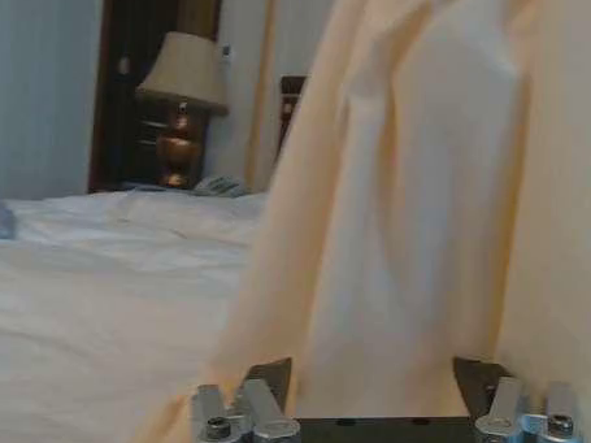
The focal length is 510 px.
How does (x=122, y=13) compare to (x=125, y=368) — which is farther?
(x=122, y=13)

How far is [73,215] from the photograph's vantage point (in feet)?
4.430

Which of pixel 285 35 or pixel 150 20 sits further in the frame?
pixel 150 20

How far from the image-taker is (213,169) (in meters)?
2.739

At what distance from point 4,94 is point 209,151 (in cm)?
134.3

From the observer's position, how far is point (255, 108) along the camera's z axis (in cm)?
254.7

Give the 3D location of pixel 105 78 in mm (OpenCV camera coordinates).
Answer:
(-1204, -909, 3470)

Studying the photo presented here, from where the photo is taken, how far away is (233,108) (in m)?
2.649

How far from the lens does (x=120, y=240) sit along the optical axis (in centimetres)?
95.6

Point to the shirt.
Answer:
[487,198]

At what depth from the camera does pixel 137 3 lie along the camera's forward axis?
3488mm

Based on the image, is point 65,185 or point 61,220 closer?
point 61,220

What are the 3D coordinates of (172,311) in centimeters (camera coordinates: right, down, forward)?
(-13.6, 10.0, 57.9)

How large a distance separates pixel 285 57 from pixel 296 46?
0.081 meters

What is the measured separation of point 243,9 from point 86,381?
2.508 meters

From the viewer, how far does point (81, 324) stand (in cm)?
51.2

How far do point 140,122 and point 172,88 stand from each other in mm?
1280

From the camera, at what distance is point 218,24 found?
274.3 cm
